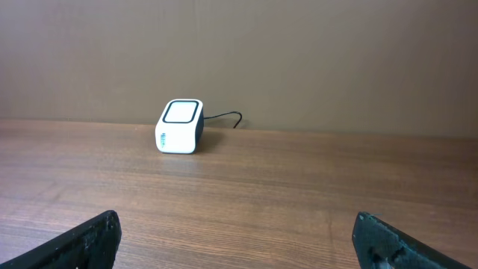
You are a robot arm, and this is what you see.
Before grasping the scanner at (181,125), should you move the gripper right?
(A) No (B) Yes
Answer: (A) No
Along the approach direction, how far must the gripper still advance to reach the scanner at (181,125)?
(A) 402 mm (B) 788 mm
Answer: (A) 402 mm
